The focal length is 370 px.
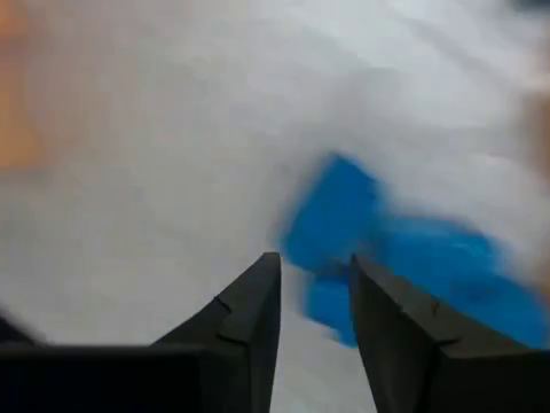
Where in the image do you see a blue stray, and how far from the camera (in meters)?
[399, 258], 0.176 meters

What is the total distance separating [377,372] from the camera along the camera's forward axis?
0.084 metres

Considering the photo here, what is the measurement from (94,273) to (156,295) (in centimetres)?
4.8

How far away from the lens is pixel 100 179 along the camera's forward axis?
23.7 cm

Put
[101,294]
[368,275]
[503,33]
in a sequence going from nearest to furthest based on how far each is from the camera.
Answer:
[368,275] → [503,33] → [101,294]

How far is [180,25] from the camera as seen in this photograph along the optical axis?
0.199m

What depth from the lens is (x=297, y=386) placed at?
0.247 meters

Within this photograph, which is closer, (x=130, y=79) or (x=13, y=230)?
(x=130, y=79)

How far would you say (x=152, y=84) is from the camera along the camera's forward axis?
21.2 cm

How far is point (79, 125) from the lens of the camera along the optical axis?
0.230m

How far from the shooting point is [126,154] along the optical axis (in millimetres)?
228

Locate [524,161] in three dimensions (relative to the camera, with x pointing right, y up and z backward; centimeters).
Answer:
(12.2, 2.2, -17.8)

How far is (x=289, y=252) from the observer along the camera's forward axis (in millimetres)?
202

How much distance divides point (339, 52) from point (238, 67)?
0.175ft

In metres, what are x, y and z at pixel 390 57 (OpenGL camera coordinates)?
(0.056, 0.073, -0.180)

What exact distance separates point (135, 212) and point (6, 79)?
0.115 meters

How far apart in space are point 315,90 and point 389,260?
3.70 inches

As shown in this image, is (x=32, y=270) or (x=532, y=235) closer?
(x=532, y=235)
